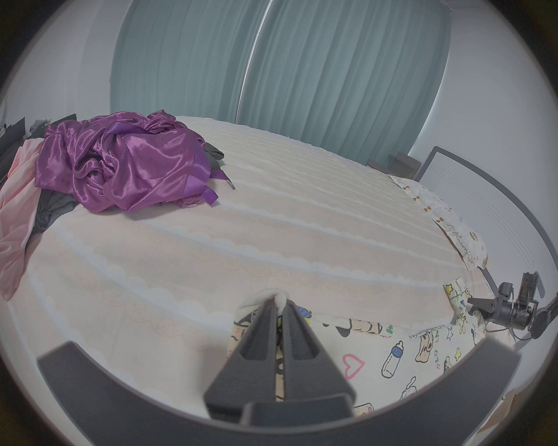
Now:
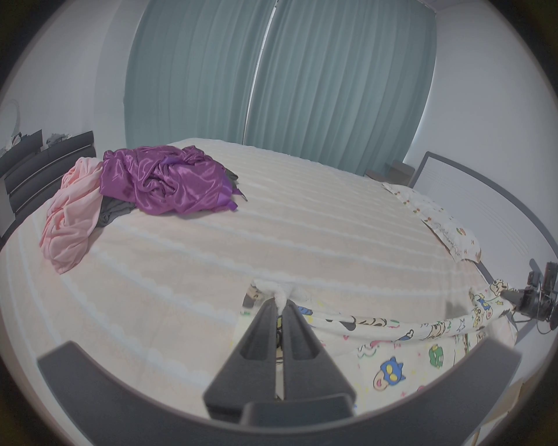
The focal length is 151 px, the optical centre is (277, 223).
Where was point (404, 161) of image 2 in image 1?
[410, 154]
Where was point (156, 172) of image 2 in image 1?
[96, 146]
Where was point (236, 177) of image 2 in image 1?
[221, 155]
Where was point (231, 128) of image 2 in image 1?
[221, 107]
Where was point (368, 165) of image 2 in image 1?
[371, 156]
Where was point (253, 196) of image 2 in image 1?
[244, 182]
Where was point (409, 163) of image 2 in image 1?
[415, 156]
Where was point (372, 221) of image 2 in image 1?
[393, 221]
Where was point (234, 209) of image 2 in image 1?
[212, 202]
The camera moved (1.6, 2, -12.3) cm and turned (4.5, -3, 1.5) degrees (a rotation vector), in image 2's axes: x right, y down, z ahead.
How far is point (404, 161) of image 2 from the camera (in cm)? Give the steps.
Match in image 1: (410, 154)
Lens distortion: too large to triangulate
Estimated depth ≈ 121.6 cm
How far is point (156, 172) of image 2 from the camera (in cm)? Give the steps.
Match in image 1: (96, 146)
Lens distortion: too large to triangulate
Estimated depth ≈ 24.1 cm
